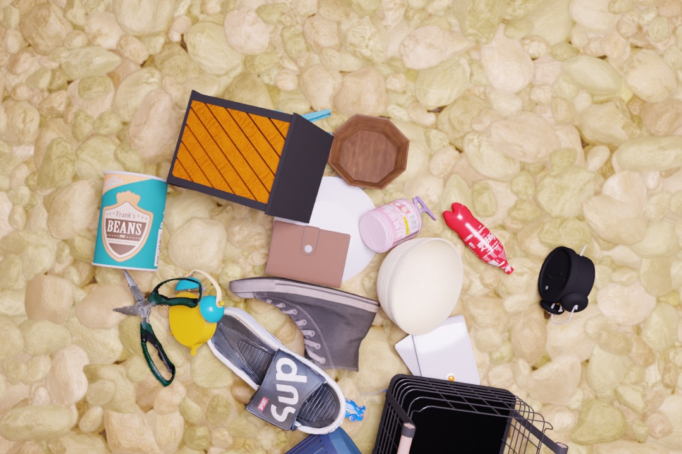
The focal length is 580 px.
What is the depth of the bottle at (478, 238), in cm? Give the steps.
Opposite edges: (449, 209), (511, 272)
Actual span across the line of sight ≈ 14.0 cm
Apparent span = √((511 − 449)² + (272 − 209)²) = 88 px
Distance from the camera = focal length × actual span ÷ apparent span = 580 × 14.0 ÷ 88 = 92.3 cm
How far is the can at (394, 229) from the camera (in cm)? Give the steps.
Opposite edges: (360, 236), (422, 211)
Actual span across the line of sight ≈ 10.2 cm
Apparent span = √((422 − 360)² + (236 − 211)²) = 67 px
Distance from the camera = focal length × actual span ÷ apparent span = 580 × 10.2 ÷ 67 = 88.3 cm
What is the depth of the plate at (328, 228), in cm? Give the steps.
Opposite edges: (324, 176), (324, 286)
Actual span across the line of sight ≈ 17.5 cm
Apparent span = 286 − 176 = 110 px
Distance from the camera = focal length × actual span ÷ apparent span = 580 × 17.5 ÷ 110 = 92.3 cm
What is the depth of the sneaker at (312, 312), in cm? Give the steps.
Opposite edges: (229, 285), (370, 328)
Actual span across the line of sight ≈ 22.9 cm
Apparent span = √((370 − 229)² + (328 − 285)²) = 147 px
Distance from the camera = focal length × actual span ÷ apparent span = 580 × 22.9 ÷ 147 = 90.4 cm
